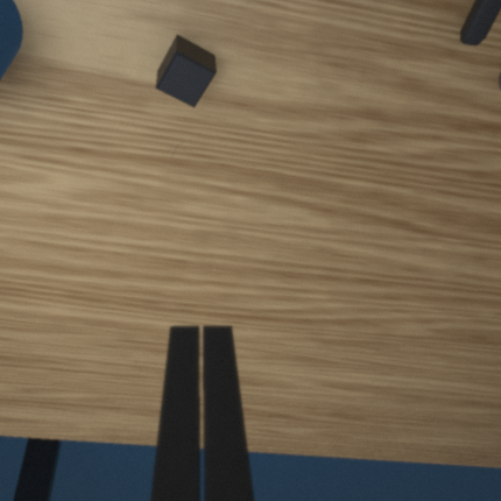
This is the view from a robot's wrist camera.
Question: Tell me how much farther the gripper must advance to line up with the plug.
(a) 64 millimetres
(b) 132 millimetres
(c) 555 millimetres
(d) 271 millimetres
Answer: d

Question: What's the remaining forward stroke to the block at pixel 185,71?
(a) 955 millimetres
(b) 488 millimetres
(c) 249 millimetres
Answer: c

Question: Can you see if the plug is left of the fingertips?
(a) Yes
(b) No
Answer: b

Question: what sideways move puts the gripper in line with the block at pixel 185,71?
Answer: 9 millimetres to the left

